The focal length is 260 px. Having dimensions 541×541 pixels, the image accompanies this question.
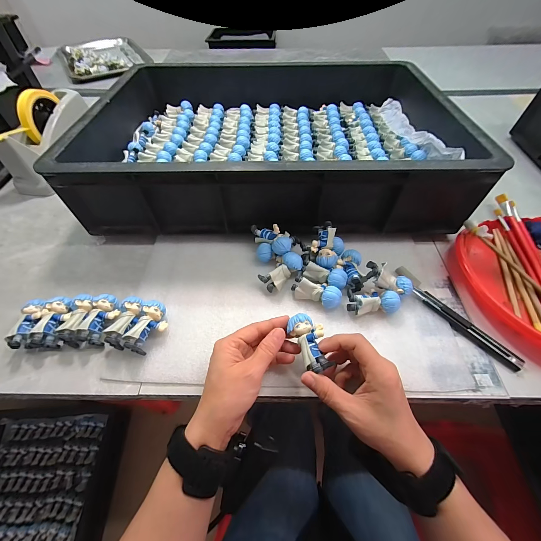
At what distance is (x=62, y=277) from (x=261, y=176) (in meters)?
0.32

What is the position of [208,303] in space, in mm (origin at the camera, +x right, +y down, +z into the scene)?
(-82, 44, 341)

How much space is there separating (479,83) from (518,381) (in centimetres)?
89.1

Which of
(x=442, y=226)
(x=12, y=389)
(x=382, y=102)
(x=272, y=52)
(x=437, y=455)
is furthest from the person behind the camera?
(x=272, y=52)

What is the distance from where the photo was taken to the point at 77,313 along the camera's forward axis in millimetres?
310

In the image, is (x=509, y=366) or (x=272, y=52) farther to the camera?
(x=272, y=52)

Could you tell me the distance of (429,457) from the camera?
0.724ft

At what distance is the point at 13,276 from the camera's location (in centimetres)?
37.0

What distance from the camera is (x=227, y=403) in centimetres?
21.9

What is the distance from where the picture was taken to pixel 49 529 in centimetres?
69.8

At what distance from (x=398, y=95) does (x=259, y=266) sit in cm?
49.9

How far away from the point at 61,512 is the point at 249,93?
4.005 ft

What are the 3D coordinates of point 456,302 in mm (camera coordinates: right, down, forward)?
(247, 42, 339)

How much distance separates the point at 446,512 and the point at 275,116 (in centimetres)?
64.0

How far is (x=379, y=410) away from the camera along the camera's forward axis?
226mm

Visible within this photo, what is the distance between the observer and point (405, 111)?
1.717 feet

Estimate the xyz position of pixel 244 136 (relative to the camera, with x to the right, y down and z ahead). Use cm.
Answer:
(-5.1, -25.6, 49.0)

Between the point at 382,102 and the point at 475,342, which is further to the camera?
the point at 382,102

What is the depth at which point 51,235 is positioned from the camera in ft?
1.39

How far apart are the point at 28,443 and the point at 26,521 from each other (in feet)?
0.67

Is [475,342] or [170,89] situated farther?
[170,89]

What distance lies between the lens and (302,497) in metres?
0.40

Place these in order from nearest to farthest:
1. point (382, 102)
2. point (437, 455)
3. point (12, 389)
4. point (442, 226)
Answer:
point (437, 455) → point (12, 389) → point (442, 226) → point (382, 102)
